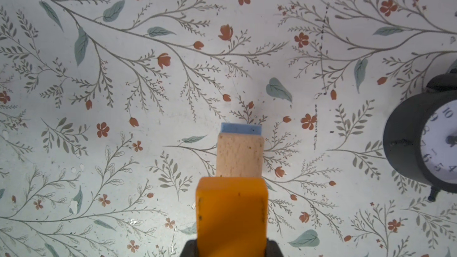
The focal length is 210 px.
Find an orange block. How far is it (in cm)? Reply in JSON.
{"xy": [231, 198], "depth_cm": 8.0}
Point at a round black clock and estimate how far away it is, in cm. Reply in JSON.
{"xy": [452, 130], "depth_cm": 18.9}
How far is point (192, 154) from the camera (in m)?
0.239
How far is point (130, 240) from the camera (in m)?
0.253
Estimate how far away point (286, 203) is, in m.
0.236
